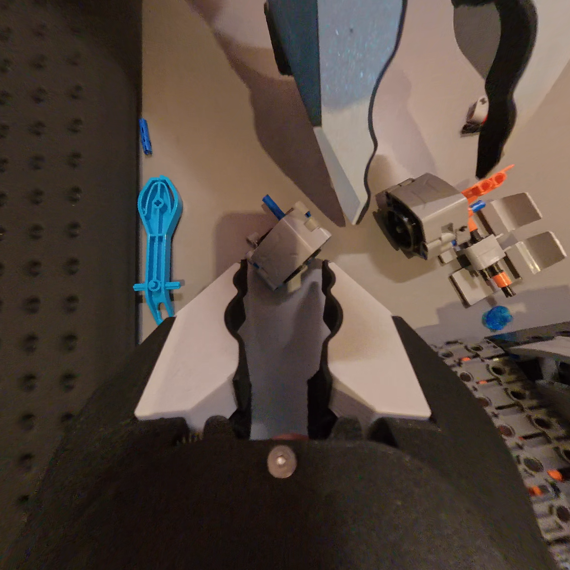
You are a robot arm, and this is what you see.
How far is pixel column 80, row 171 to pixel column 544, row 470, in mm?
Around 267 millimetres, point to point.
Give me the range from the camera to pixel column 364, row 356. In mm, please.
The camera is 77 millimetres from pixel column 364, row 356.
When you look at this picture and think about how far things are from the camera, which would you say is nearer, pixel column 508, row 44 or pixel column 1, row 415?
It looks like pixel column 508, row 44 is nearer.
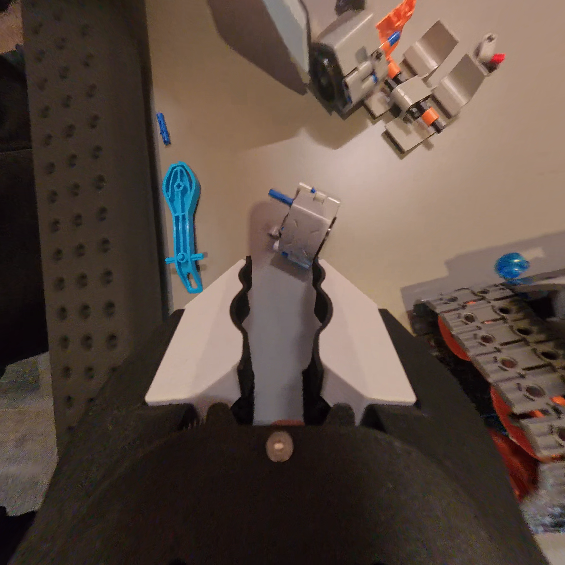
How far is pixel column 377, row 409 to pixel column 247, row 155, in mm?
Around 183 millimetres, point to point.
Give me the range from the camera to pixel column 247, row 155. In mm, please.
The camera is 180 millimetres from pixel column 247, row 155.
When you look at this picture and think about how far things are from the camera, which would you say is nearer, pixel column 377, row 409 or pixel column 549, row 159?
It looks like pixel column 377, row 409 is nearer.
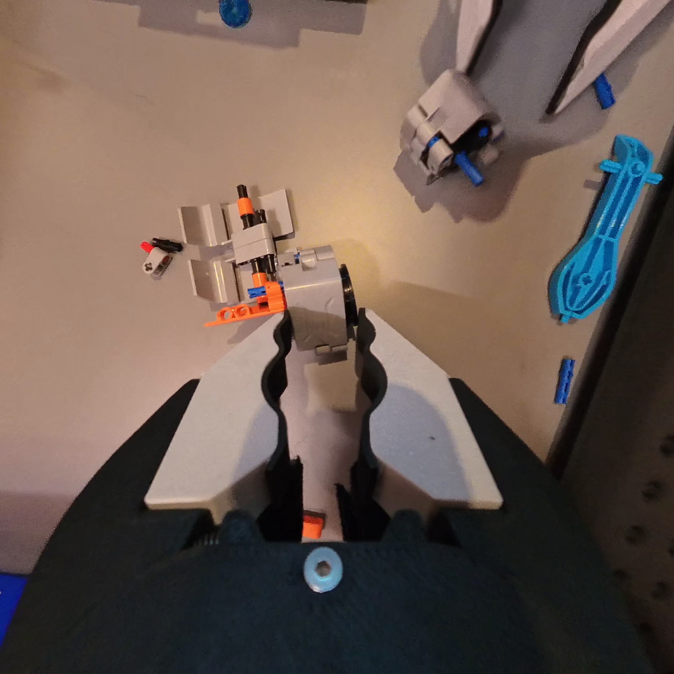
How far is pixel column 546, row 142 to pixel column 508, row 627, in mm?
Around 213 millimetres, point to point.
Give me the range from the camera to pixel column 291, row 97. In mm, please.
The camera is 180 millimetres from pixel column 291, row 97.
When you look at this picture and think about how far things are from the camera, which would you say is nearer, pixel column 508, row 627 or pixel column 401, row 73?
It looks like pixel column 508, row 627 is nearer.
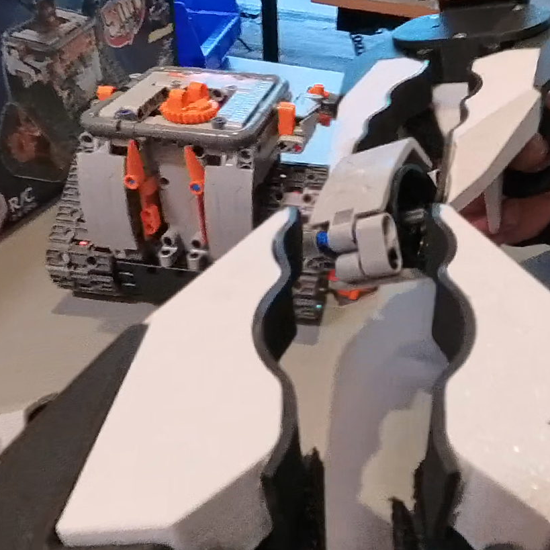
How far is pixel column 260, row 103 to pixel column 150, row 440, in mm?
Around 249 millimetres, point to point.
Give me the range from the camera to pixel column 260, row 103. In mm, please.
The camera is 297 millimetres from pixel column 260, row 103.
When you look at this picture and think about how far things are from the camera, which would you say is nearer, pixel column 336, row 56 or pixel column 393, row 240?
It looks like pixel column 393, row 240 is nearer.
